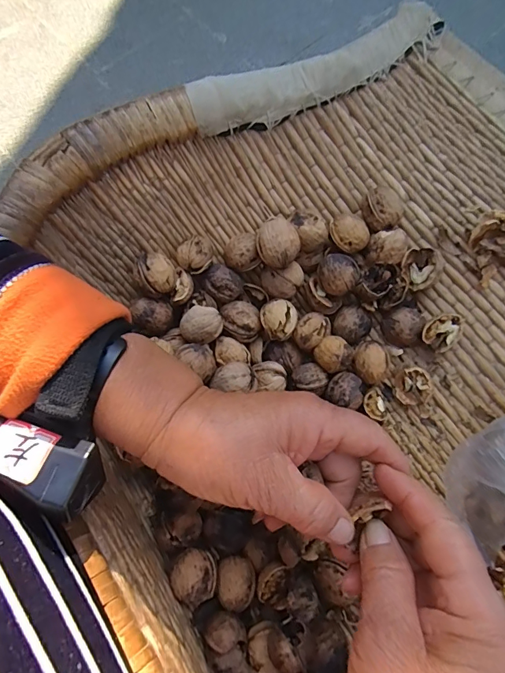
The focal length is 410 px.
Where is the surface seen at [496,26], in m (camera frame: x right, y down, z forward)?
(0.636, -0.808, 1.061)

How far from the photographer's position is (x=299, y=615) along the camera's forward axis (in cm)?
27.2

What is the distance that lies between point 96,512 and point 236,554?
0.381 ft

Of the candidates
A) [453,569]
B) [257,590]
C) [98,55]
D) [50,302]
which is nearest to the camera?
[453,569]

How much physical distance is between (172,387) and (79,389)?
43 millimetres

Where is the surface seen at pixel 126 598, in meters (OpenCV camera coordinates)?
(-0.069, 0.144, 0.224)

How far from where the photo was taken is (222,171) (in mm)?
336

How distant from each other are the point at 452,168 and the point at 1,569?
1.331 feet

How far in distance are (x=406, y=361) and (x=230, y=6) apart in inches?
47.49

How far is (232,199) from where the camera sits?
1.125 feet

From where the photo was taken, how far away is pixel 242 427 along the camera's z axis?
0.191 meters

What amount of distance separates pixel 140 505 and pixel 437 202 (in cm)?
34.9

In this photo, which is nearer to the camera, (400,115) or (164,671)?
(164,671)

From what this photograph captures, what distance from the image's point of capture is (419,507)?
195 mm

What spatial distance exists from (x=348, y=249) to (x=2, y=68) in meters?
1.233

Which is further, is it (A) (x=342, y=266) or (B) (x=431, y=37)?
(B) (x=431, y=37)

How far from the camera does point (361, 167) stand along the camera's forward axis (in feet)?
1.161

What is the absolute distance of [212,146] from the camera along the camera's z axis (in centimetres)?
32.7

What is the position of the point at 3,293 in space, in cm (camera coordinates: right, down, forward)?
(-11.7, -2.0, 19.1)

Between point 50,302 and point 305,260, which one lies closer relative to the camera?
point 50,302

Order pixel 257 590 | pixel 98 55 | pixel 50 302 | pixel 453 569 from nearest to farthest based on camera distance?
1. pixel 453 569
2. pixel 50 302
3. pixel 257 590
4. pixel 98 55

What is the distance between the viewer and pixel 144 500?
32.1 cm

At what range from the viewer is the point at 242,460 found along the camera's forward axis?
18.6 centimetres
